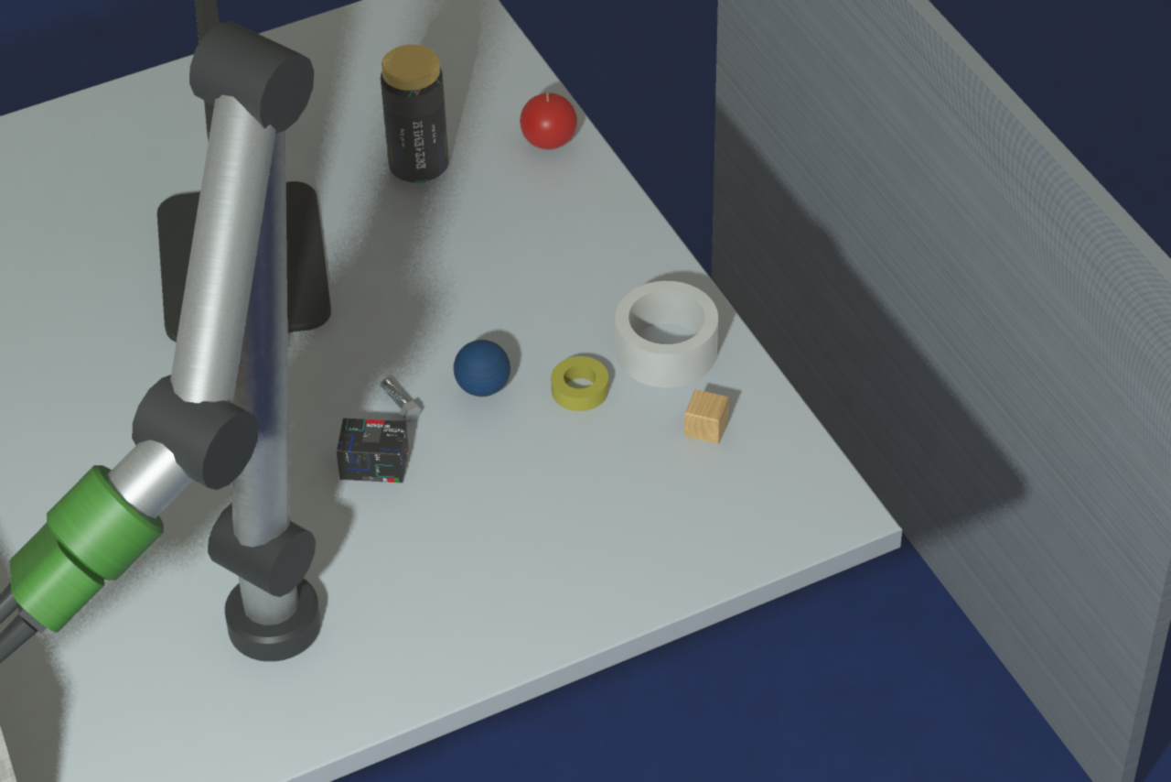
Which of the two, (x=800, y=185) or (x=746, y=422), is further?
(x=800, y=185)

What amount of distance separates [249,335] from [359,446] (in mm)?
386

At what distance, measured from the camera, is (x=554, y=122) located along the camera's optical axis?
2898 mm

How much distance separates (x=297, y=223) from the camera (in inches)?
112.26

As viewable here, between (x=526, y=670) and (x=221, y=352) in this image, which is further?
(x=526, y=670)

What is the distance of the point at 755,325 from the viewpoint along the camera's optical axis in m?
3.671

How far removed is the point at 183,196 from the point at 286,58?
2.809ft

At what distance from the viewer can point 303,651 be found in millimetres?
2472

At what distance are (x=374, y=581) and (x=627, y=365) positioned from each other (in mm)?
355

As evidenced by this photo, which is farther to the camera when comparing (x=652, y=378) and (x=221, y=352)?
(x=652, y=378)

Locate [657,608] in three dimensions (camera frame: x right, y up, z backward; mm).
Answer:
(66, -201, -2504)

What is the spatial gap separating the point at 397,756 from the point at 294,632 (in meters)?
0.805

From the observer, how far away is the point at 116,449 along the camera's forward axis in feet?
8.698

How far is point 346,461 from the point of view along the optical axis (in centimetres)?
259.8

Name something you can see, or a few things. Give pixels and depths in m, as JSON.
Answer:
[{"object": "box", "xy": [372, 450], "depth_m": 2.587}]

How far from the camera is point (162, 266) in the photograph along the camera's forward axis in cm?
281.1

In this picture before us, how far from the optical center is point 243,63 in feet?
6.742

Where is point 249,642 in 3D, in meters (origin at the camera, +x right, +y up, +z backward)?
(-0.304, -0.227, -2.449)
